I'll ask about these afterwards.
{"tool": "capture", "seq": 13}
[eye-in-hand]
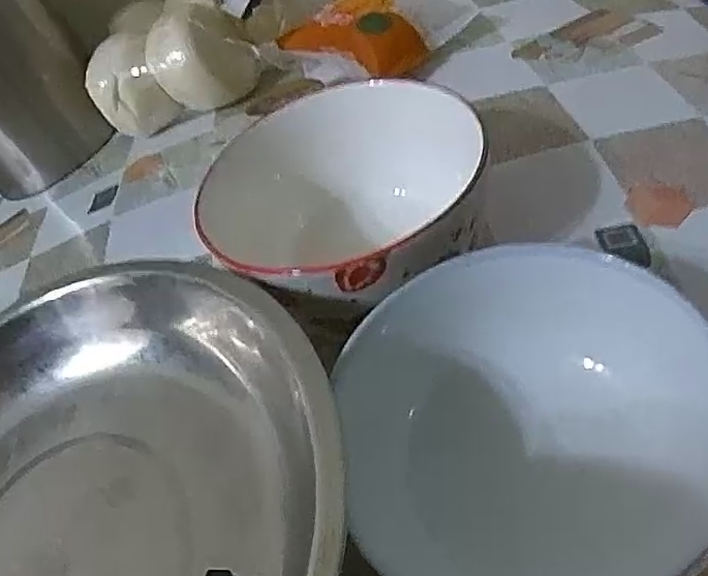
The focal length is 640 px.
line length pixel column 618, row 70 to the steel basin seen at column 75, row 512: 356 mm
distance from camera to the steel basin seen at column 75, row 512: 208 mm
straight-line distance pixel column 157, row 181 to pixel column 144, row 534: 248 mm
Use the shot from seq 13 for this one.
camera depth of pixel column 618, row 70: 333 mm
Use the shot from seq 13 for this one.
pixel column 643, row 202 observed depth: 262 mm
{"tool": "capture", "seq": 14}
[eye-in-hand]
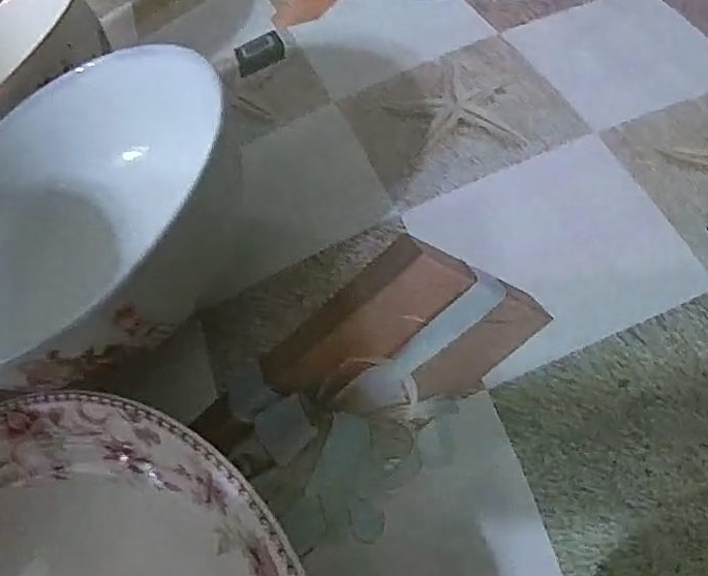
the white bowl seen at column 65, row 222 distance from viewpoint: 200 mm
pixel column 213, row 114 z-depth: 148 mm
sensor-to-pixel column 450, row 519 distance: 133 mm
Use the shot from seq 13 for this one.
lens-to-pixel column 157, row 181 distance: 382 mm
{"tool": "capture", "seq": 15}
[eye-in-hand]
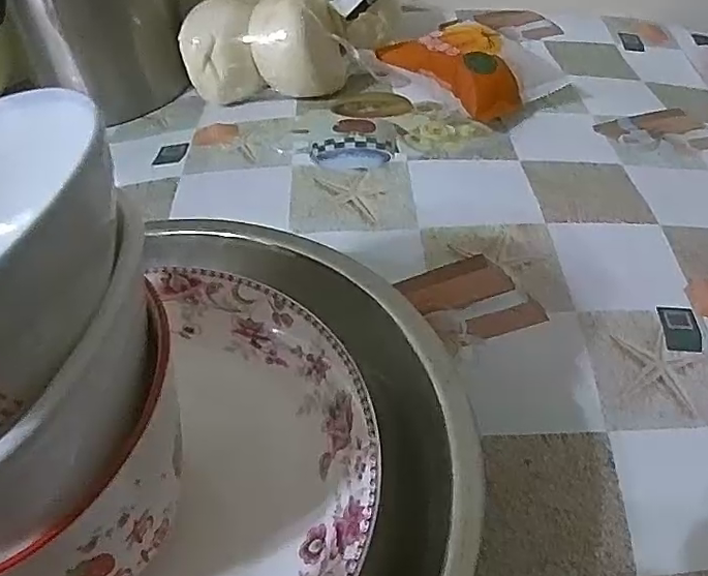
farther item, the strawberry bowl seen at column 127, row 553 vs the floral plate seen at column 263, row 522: the floral plate
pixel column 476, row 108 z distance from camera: 375 mm
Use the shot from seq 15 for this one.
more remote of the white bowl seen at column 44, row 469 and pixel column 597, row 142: pixel column 597, row 142
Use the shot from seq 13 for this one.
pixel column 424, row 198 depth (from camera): 282 mm
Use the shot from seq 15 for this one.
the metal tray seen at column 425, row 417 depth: 176 mm
